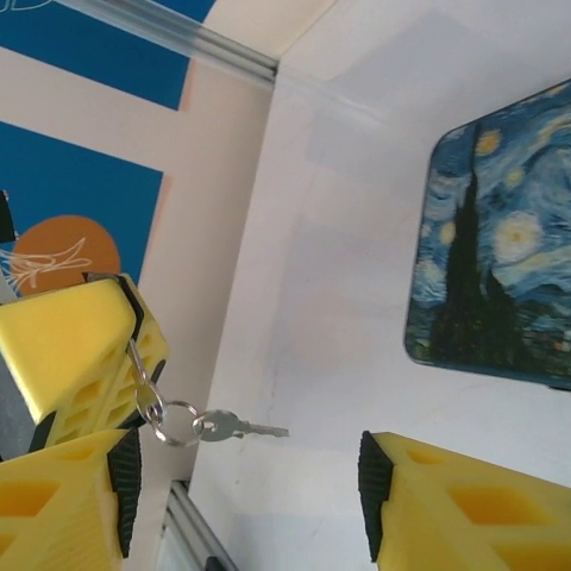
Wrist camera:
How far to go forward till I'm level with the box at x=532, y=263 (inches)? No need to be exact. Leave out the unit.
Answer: 4
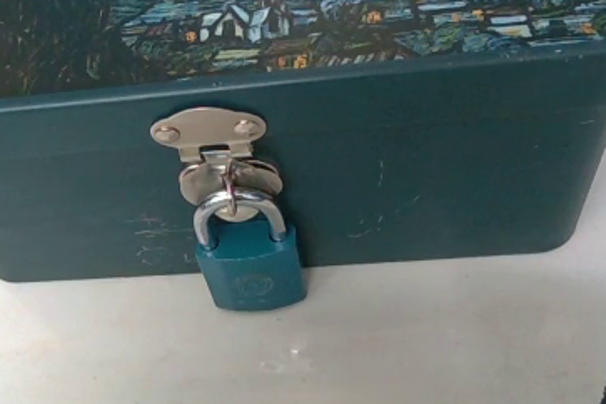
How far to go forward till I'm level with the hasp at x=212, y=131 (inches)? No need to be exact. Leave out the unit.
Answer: 2
